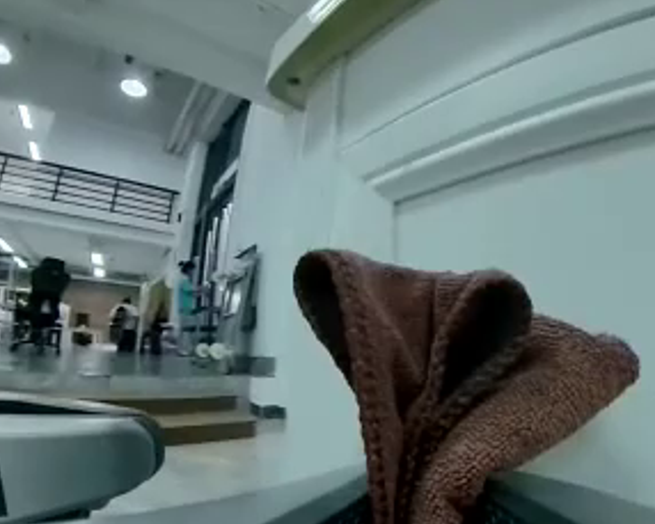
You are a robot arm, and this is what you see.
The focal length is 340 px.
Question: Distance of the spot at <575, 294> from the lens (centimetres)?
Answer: About 9.6 cm.

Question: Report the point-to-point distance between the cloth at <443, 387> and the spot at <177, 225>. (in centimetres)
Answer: About 783.2 cm.

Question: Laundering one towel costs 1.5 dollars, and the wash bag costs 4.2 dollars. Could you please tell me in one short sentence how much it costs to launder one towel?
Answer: Laundering one towel costs 1.5 dollars.

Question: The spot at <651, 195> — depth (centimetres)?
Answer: About 8.0 cm.

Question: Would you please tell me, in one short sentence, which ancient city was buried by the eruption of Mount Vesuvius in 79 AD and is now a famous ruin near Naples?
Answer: The city was Pompeii.

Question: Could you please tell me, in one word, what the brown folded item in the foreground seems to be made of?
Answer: Fabric

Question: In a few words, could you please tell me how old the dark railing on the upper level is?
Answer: Can't tell from the photo.

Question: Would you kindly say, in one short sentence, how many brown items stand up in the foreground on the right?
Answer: There is one brown item in the foreground on the right.

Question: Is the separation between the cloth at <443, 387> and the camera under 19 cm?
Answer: Yes.

